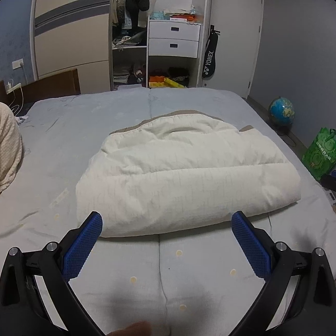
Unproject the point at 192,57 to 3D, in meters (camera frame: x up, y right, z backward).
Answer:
(1.105, 0.246, -1.295)

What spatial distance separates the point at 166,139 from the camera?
0.33 m

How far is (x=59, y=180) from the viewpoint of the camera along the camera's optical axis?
0.37m

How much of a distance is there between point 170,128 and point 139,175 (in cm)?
13.5

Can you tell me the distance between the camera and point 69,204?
324 mm

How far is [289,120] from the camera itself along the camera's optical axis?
1.23m

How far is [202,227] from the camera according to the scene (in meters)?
0.31

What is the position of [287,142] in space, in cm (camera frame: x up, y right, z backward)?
(27.3, 128.7, -134.0)

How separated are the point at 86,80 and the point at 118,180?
4.832 ft

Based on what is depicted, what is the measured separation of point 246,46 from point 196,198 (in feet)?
8.05

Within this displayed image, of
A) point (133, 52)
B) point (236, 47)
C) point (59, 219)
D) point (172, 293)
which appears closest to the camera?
point (172, 293)

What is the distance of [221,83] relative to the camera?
198.5 centimetres

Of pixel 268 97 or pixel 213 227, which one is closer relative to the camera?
pixel 213 227

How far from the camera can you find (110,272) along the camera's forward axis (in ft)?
0.73

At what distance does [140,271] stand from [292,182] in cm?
38.9

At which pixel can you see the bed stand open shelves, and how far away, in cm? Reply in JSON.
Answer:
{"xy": [129, 64], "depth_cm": 153.9}

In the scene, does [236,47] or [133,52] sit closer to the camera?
[133,52]

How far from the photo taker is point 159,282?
0.728ft
